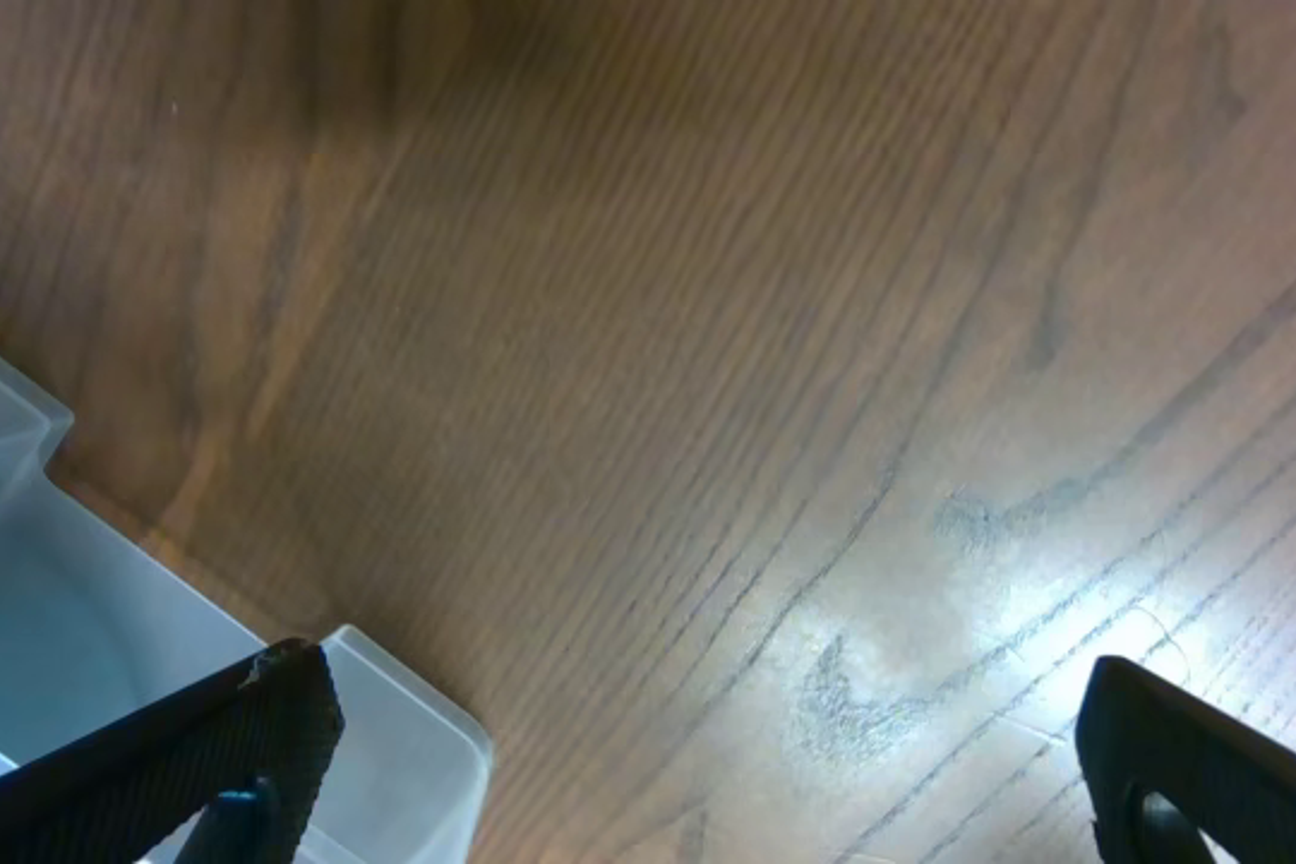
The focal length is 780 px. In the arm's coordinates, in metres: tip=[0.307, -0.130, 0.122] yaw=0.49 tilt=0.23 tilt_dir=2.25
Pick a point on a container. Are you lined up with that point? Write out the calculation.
Container: pixel (80, 598)
Where the gripper would land: (718, 459)
Offset right in the image ≈ -0.199 m
Offset up in the image ≈ -0.049 m
Image right, in the arm's axes = (cos(yaw), sin(yaw)) = (cos(0.49), sin(0.49)) = (0.882, 0.471)
Image up, in the arm's axes = (-sin(yaw), cos(yaw)) = (-0.471, 0.882)
Move = offset right × image right + offset up × image up = -0.199 × (0.882, 0.471) + (-0.049) × (-0.471, 0.882) = (-0.152, -0.137) m
Target = tip + move = (0.307, -0.130) + (-0.152, -0.137) = (0.155, -0.267) m
Distance to move = √((-0.152)² + (-0.137)²) = 0.205 m
Lined up (within 0.02 m)? 0.205 ≥ 0.02, so no
